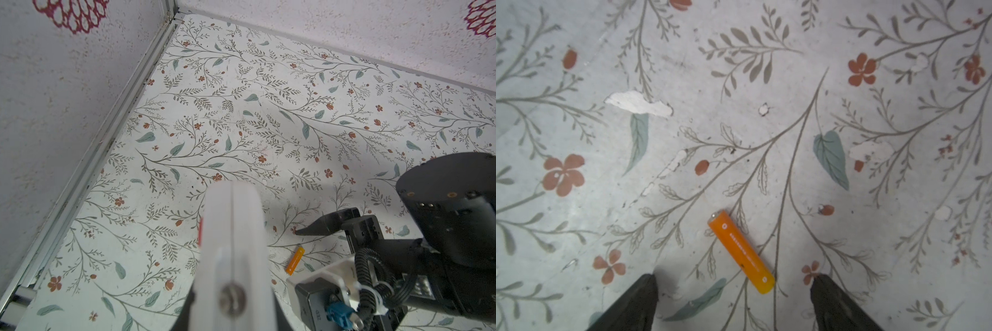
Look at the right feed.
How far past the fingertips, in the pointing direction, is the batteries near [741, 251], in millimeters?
Approximately 7 mm.
